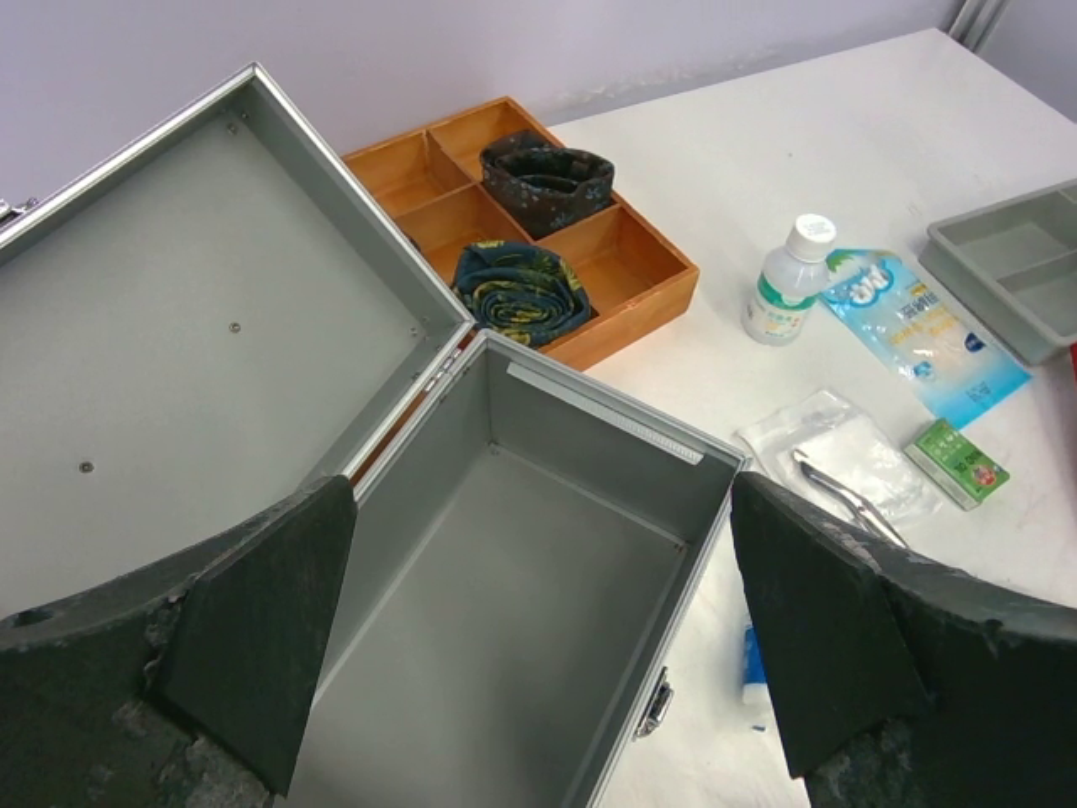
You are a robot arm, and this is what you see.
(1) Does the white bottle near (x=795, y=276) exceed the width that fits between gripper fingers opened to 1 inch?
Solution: yes
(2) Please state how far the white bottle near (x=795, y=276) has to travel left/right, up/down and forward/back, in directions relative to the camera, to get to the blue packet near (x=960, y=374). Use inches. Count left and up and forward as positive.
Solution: [-5.6, -2.6, 1.5]
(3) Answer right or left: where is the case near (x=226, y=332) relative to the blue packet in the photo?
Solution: left
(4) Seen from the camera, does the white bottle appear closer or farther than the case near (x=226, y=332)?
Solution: farther
